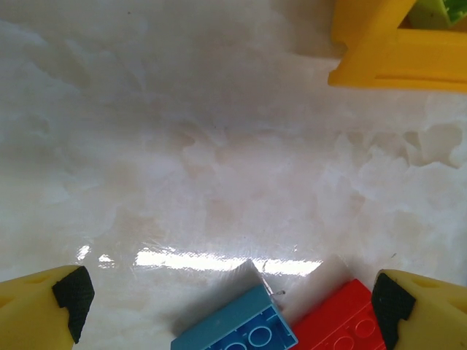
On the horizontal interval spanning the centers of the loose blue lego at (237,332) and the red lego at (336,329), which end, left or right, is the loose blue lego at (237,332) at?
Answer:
left
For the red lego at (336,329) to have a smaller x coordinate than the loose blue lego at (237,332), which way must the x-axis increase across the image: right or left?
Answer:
left
